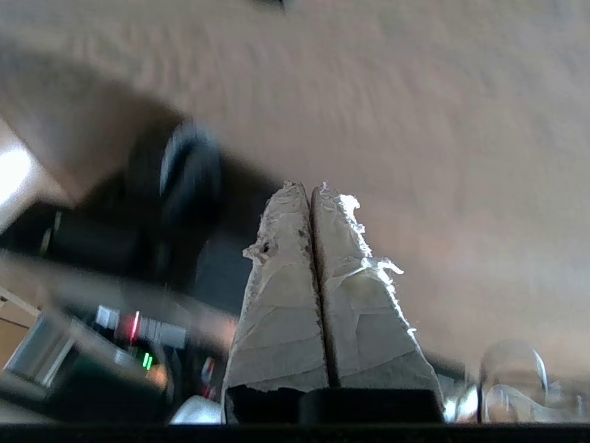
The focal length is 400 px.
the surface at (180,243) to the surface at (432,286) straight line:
47.0 cm.
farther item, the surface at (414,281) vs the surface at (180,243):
The surface at (414,281).
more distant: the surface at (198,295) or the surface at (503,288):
The surface at (503,288).
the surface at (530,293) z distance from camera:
61.5 cm.
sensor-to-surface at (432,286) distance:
68.8 cm.
